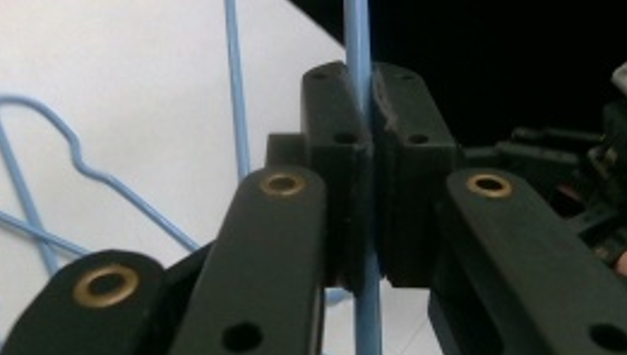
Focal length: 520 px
what depth is the surface at (399, 80) at
(a) 11.2 cm
(b) 7.3 cm
a
the surface at (193, 241) further than 80 cm from cam
(a) Yes
(b) No
b
The surface at (118, 202) is how far from the surface at (608, 166)?
(a) 29.1 cm
(b) 62.8 cm
a
Need the farther of the surface at (608, 166) and the surface at (604, 274) from the camera.
(a) the surface at (604, 274)
(b) the surface at (608, 166)
b
From where the camera sits, does the surface at (118, 202) lie nearer than the surface at (330, 200)?
(a) Yes
(b) No
b
Give me the range from the camera to the surface at (560, 176).
(a) 59.4 cm
(b) 110.8 cm
(c) 206.9 cm
(d) 31.8 cm
d
